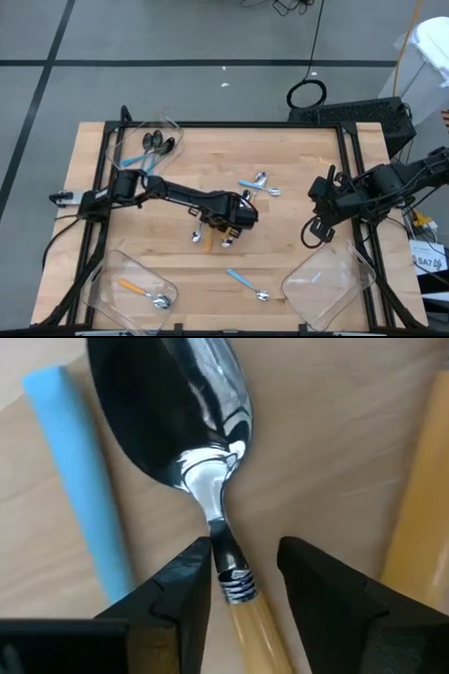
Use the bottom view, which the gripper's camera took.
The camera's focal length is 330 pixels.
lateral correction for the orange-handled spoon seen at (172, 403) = Left.
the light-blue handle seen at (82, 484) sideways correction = Left: 5cm.
